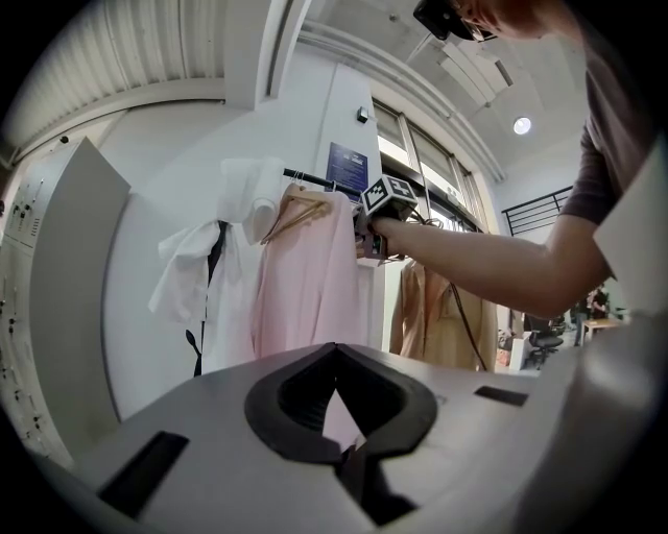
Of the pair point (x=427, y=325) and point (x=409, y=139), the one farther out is point (x=409, y=139).
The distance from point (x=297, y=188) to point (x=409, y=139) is 300.9 cm.
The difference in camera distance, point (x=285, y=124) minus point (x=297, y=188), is 43.9 cm.
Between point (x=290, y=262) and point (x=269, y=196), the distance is 17.5 cm.
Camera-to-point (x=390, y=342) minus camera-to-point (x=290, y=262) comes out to 44.4 cm.
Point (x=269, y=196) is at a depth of 35.4 cm.
